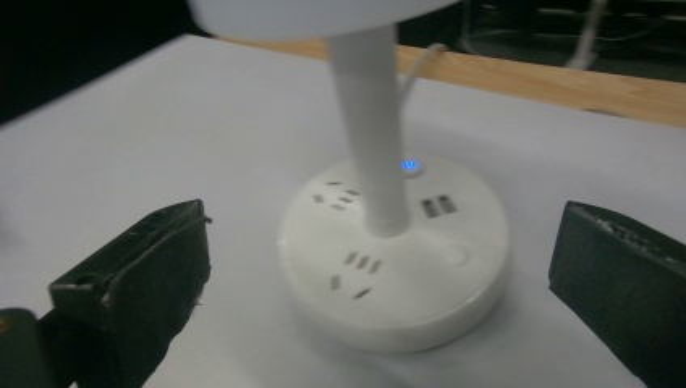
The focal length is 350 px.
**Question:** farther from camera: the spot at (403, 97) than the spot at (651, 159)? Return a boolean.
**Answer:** true

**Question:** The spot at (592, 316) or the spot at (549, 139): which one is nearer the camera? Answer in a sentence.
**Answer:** In the comparison between the spot at (592, 316) and the spot at (549, 139), the closer to the camera is the spot at (592, 316).

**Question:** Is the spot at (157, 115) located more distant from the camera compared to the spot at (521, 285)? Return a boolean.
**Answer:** true

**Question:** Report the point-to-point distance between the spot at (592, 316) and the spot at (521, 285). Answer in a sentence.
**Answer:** distance from the spot at (592, 316) to the spot at (521, 285) is roughly 111mm

